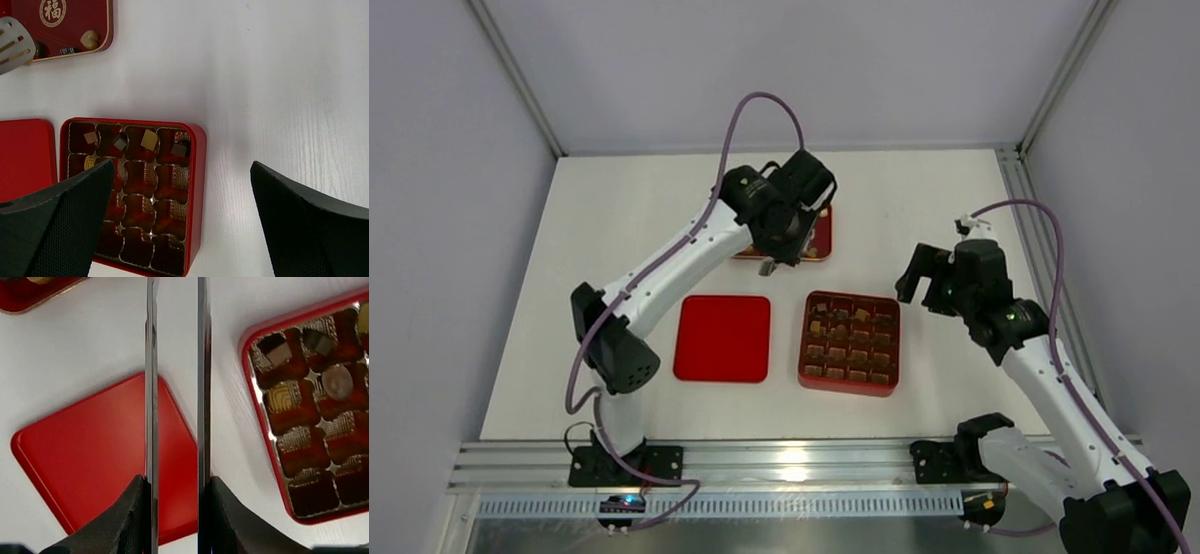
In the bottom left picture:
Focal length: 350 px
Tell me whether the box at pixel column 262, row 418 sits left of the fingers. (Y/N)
N
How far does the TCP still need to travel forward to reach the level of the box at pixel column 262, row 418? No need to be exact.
roughly 0.12 metres
